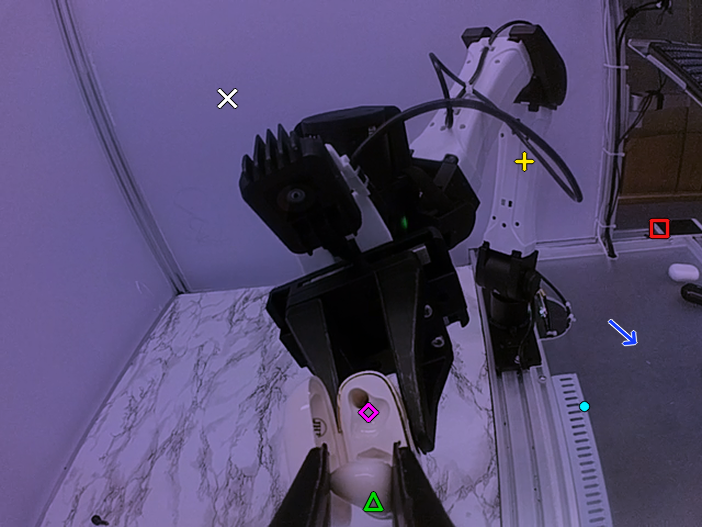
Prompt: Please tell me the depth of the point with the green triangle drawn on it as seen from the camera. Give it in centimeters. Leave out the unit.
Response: 8.8

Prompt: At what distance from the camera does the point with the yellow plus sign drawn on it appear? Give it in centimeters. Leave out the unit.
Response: 40.7

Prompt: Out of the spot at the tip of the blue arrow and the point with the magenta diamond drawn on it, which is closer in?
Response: point with the magenta diamond drawn on it

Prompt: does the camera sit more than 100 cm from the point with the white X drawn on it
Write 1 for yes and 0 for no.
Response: 0

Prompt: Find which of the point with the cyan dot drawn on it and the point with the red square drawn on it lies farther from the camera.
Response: point with the red square drawn on it

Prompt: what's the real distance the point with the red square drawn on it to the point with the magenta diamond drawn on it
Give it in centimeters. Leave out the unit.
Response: 85.8

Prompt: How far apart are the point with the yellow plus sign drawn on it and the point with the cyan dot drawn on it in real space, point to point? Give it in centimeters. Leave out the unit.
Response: 32.5

